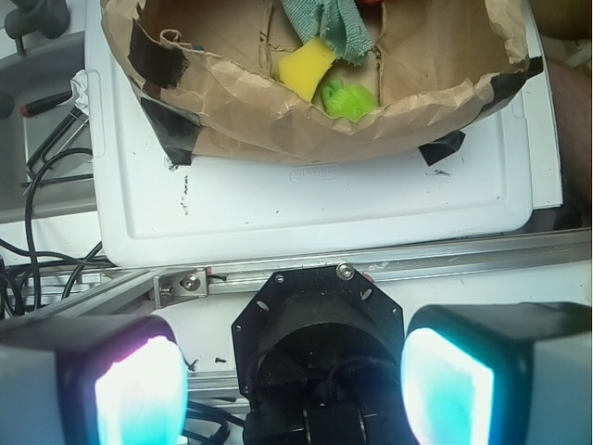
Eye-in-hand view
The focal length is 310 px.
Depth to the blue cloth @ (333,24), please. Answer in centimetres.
23.7 cm

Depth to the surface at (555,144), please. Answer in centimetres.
28.2 cm

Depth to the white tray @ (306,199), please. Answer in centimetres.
28.8 cm

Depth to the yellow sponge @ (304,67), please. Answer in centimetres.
25.8 cm

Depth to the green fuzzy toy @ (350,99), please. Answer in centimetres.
26.4 cm

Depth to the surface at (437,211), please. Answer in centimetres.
28.2 cm

